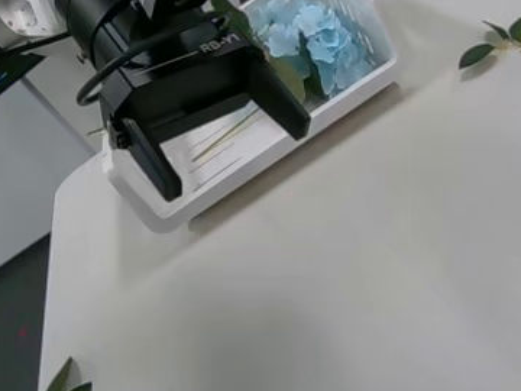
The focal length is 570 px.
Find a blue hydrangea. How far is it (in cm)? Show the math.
Position in the image: (337, 52)
Edge pixels: (292, 65), (332, 10)
Size in the image = sqrt((332 - 292)^2 + (65 - 10)^2) = 68 px
True size: about 8.7 cm
Depth = focal length * true size / size in the image = 570 * 8.7 / 68 = 72.9 cm
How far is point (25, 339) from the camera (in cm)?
227.4
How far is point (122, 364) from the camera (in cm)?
56.9
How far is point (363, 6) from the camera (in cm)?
65.9
